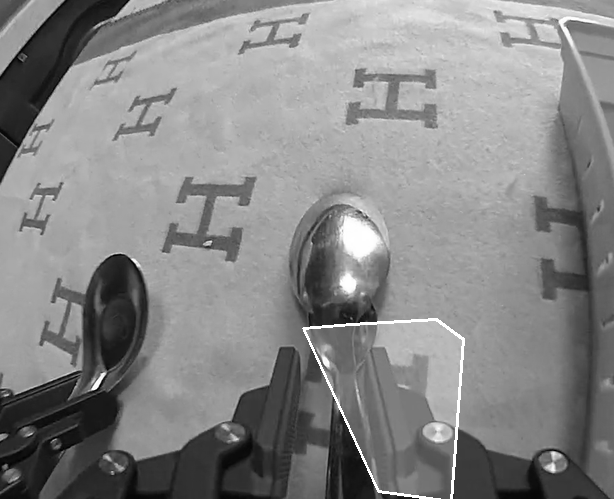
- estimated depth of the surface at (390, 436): 7.9 cm.
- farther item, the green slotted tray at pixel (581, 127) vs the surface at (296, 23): The surface at (296, 23).
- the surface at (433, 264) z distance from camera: 14.4 cm.
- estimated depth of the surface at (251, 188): 18.7 cm.
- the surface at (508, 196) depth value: 14.5 cm.
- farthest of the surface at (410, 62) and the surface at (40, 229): The surface at (40, 229).
